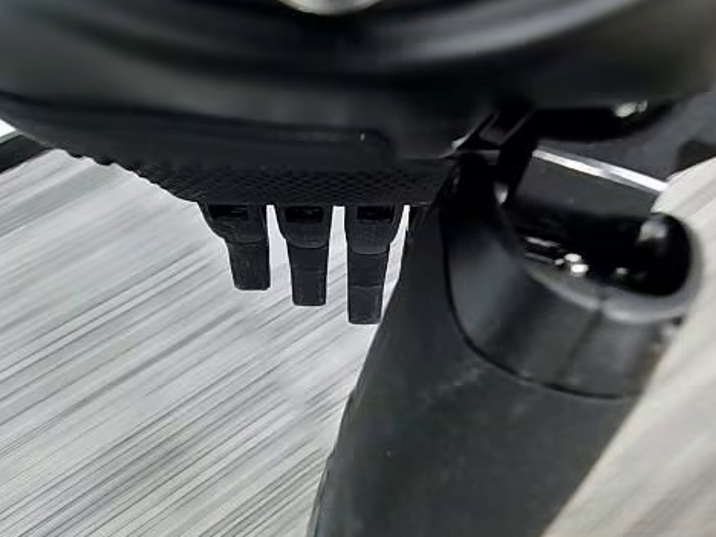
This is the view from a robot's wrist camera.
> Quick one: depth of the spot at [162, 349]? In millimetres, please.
Its depth is about 514 millimetres.
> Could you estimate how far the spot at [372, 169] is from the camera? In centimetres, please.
Its depth is about 6.8 centimetres.
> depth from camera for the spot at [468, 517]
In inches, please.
About 3.0 inches from the camera.
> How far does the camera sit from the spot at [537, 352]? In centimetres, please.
It's 5.9 centimetres away.
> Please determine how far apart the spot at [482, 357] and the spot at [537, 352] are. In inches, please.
Approximately 0.3 inches.
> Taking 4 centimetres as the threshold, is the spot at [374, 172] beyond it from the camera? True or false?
true
